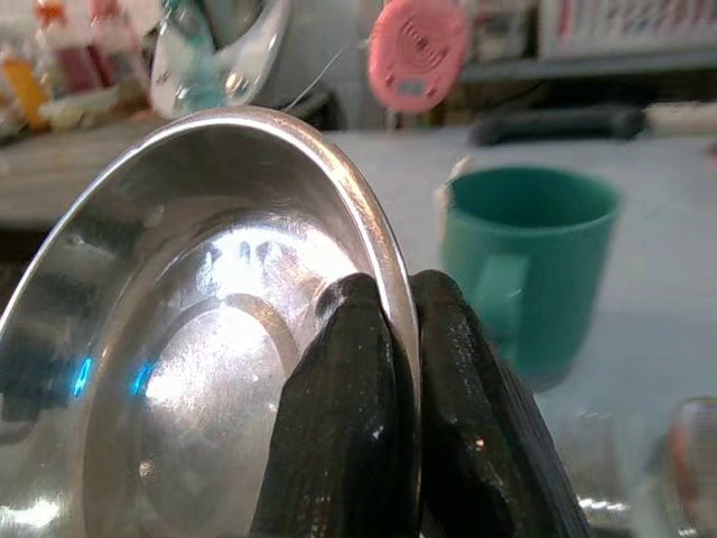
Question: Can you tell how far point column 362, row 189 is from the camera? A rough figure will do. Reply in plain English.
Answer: 9 centimeters from the camera.

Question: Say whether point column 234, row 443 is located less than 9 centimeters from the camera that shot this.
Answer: Nope.

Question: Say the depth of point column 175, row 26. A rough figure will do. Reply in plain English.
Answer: Roughly 63 centimeters from the viewpoint.

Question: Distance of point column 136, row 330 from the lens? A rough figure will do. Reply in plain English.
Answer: I'd estimate 16 centimeters.

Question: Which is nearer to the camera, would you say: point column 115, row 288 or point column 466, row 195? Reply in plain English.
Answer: Point column 115, row 288 is closer.

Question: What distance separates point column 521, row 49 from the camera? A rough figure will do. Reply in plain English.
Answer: Roughly 62 centimeters from the viewpoint.

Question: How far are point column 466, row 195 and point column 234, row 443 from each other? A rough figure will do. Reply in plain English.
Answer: About 16 centimeters.

